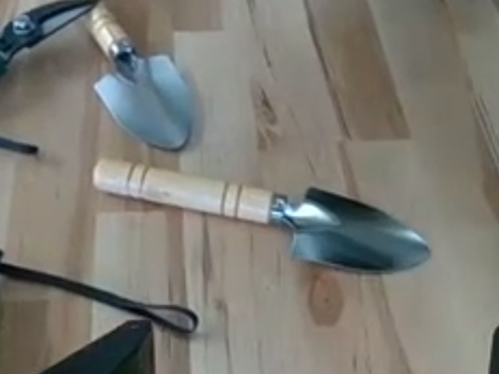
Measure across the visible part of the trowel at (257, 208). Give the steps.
Physical size: about 17.4 cm
Opposite edges: (100, 162), (423, 258)
Size in pixels = sqrt((423 - 100)^2 + (258 - 162)^2) = 337 px
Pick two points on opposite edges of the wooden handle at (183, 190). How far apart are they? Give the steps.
Physical size: about 9.3 cm
Opposite edges: (93, 173), (269, 207)
Size in pixels = sqrt((269 - 93)^2 + (207 - 173)^2) = 179 px
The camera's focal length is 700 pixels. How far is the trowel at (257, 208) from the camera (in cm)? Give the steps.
Depth = focal length * physical size / size in pixels = 700 * 17.4 / 337 = 36.1 cm
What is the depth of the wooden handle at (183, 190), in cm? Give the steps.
Depth = focal length * physical size / size in pixels = 700 * 9.3 / 179 = 36.4 cm
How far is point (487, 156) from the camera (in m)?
0.402
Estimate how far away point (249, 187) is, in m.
0.363
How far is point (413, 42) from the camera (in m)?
0.462
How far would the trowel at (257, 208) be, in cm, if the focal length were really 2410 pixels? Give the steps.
Depth = focal length * physical size / size in pixels = 2410 * 17.4 / 337 = 124.4 cm
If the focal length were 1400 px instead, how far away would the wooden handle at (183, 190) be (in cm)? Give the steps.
Depth = focal length * physical size / size in pixels = 1400 * 9.3 / 179 = 72.7 cm
